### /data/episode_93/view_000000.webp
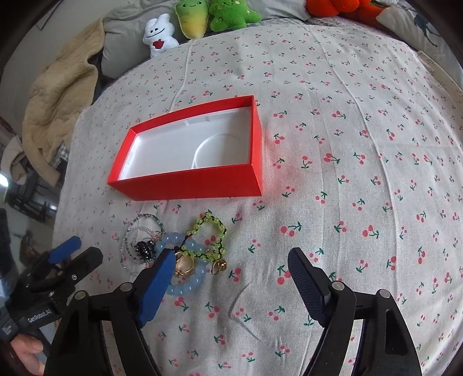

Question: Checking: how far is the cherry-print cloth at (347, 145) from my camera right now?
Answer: Roughly 16.4 centimetres.

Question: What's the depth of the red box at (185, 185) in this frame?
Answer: About 16.9 centimetres.

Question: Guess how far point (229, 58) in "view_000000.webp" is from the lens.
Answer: The depth is 26.9 centimetres.

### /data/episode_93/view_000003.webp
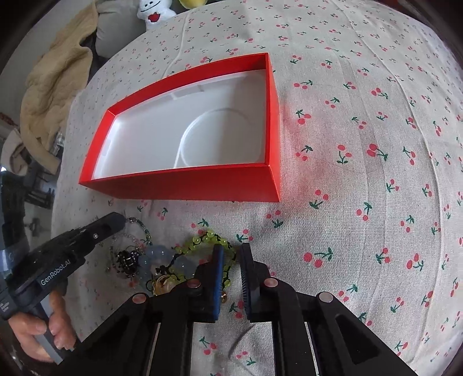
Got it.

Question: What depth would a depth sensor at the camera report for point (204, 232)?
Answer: That's 13.0 centimetres.

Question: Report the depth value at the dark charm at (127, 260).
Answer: The camera is 14.1 centimetres from the dark charm at (127, 260).

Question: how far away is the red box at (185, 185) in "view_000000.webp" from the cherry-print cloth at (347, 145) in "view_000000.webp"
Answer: They're about 18.3 centimetres apart.

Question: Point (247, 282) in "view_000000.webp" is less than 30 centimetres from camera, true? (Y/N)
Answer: Y.

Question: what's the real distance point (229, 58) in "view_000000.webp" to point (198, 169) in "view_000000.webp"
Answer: Estimated: 29.2 centimetres.

